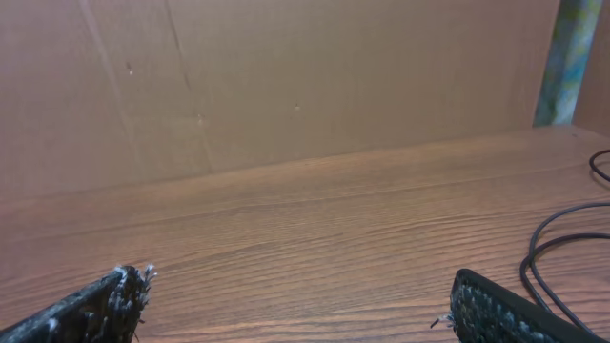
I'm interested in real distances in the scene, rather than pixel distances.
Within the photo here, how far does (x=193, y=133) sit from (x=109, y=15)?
241 mm

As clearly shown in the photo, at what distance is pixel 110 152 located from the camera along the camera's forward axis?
0.624 meters

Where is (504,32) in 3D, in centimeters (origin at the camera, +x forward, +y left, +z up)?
(55.4, -36.7, 24.8)

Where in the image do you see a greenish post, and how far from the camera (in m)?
(570, 57), 0.578 m

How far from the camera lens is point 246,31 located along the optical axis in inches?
21.33

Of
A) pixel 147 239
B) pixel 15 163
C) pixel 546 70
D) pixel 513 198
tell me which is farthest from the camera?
pixel 15 163

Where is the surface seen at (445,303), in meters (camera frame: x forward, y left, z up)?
(0.291, -0.136, -0.127)

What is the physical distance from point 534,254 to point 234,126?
506 mm

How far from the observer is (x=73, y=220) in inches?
21.41

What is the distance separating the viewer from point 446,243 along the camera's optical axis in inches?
14.25

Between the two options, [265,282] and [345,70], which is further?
[345,70]

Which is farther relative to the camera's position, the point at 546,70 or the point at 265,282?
the point at 546,70

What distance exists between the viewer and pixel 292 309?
1.017 feet

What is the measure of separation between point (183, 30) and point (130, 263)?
391 millimetres

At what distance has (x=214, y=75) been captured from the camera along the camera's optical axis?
57.0 cm

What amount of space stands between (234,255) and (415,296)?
0.717 ft

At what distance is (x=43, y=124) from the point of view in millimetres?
597

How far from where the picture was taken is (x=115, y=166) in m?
0.636
